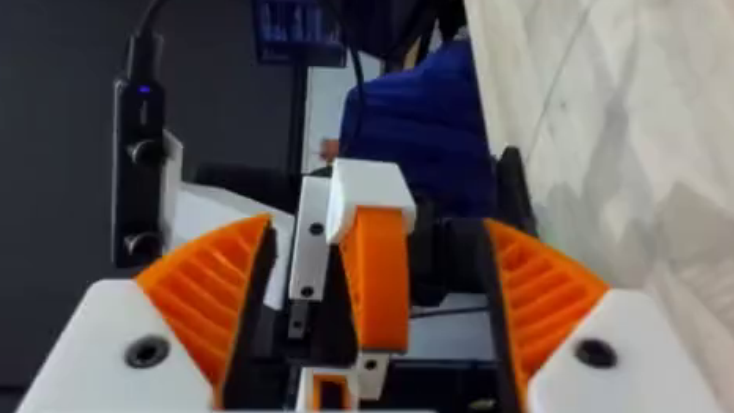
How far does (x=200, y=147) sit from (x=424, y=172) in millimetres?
728

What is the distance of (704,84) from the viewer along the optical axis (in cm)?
28.0

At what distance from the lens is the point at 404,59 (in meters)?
1.204

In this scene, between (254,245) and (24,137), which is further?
(24,137)

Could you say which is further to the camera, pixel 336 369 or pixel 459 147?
pixel 459 147

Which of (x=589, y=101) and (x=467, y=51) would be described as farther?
(x=467, y=51)

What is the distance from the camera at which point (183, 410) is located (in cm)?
10.5

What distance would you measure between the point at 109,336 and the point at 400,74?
1106 mm

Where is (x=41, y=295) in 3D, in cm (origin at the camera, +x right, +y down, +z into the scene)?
(-74.8, 20.5, 131.8)

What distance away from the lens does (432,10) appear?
946 millimetres

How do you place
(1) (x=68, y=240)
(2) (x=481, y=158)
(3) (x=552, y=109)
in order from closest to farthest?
(3) (x=552, y=109)
(2) (x=481, y=158)
(1) (x=68, y=240)

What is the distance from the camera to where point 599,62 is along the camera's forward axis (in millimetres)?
387

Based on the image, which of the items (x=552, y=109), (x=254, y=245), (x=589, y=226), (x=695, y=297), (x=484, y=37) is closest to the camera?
(x=254, y=245)

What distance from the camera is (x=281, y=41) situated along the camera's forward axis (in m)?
1.381

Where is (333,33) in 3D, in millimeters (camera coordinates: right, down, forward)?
(-81, -415, 1370)

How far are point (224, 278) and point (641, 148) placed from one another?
275 millimetres

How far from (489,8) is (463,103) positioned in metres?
0.483

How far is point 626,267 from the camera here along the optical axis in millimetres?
348

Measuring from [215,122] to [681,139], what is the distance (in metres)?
1.425

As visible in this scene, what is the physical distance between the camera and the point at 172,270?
0.149 metres

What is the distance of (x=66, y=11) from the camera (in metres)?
1.609

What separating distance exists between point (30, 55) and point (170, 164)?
58.22 inches

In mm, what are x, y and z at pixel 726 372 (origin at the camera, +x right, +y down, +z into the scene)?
(160, 74, 261)
